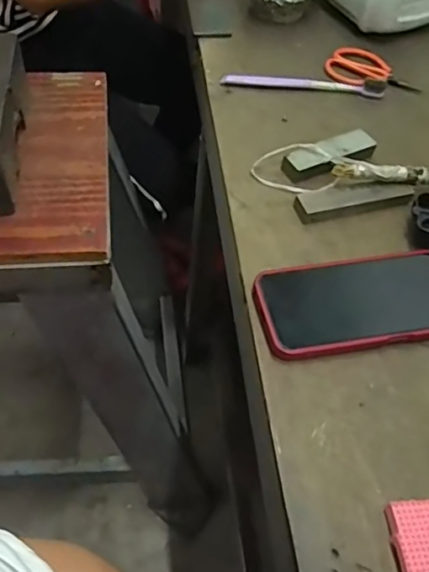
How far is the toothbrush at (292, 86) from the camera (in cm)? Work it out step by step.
Opposite edges: (221, 78), (384, 92)
Physical size across the view ≈ 18.8 cm
Size in the image = sqrt((384 - 221)^2 + (92 - 78)^2) = 164 px
Focal length ≈ 530 px
Depth = focal length * physical size / size in the image = 530 * 18.8 / 164 = 60.8 cm
